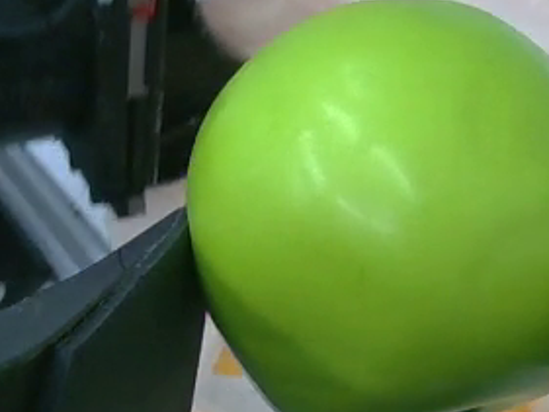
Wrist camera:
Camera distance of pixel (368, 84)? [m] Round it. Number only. 0.11
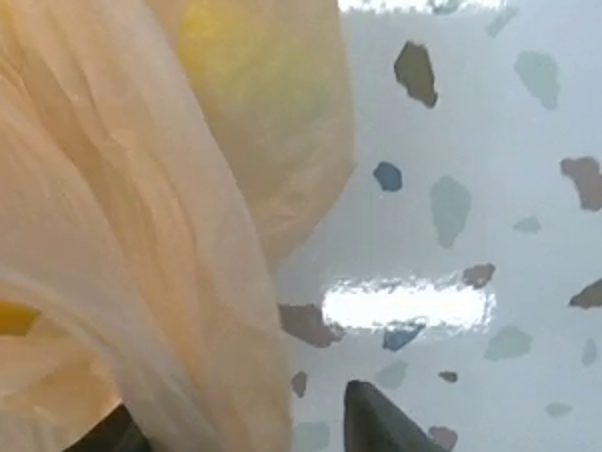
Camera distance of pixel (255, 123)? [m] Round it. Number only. 0.23
